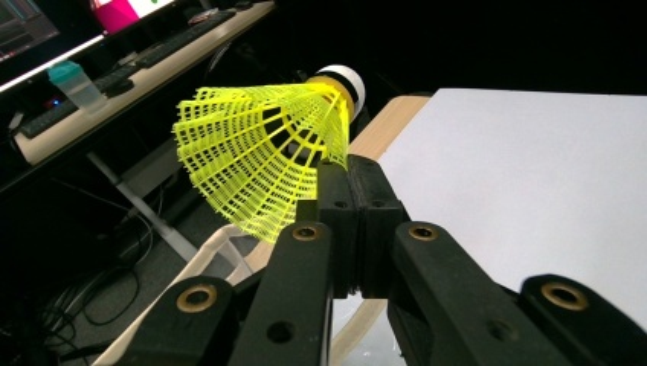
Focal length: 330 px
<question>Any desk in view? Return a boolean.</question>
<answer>true</answer>
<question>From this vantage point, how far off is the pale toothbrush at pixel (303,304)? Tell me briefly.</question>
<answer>I don't see any pale toothbrush in this image.</answer>
